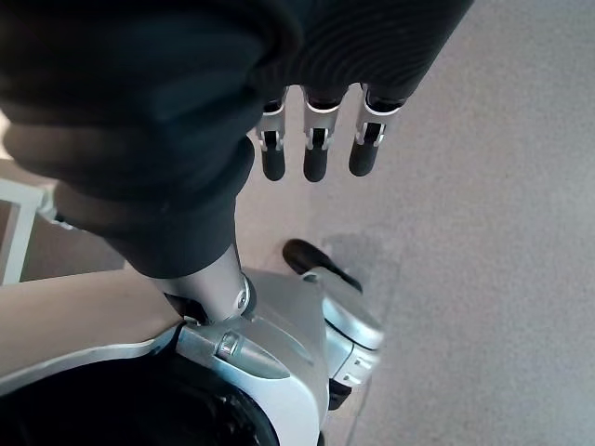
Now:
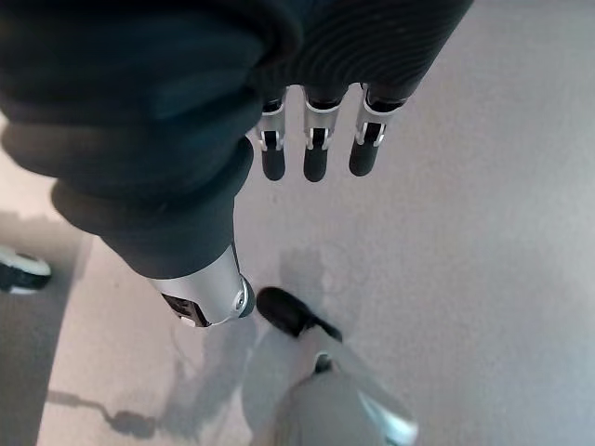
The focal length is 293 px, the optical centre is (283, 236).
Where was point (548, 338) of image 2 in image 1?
[593, 309]
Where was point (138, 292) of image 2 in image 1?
hidden
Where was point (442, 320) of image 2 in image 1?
[470, 281]
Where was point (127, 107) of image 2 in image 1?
on the gripper
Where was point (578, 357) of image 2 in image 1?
out of view
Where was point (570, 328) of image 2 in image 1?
out of view
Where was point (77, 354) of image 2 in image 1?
hidden
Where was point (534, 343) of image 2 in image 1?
[575, 312]
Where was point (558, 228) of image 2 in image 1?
out of view
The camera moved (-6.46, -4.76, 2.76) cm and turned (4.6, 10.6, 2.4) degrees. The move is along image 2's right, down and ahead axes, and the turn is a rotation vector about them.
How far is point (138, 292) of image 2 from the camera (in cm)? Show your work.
In image 1: hidden, so can't triangulate
Estimated depth ≈ 63.7 cm
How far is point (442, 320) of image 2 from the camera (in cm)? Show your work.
In image 1: (470, 281)
Lens distortion: small
Without the rotation = (470, 281) rotated by (-4.6, -10.6, -2.4) degrees = (405, 294)
Parallax in x = 405 − 442 = -37 px
Pixels from centre = 405 − 283 = 122 px
Depth = (focal length × move right − pixels from centre × move ahead) ÷ parallax = (293 × (-6.46) − 122 × 2.76) ÷ (-37) = (-1892.78 − 336.72) ÷ (-37) = -2229.5 ÷ (-37) = 60.3 cm
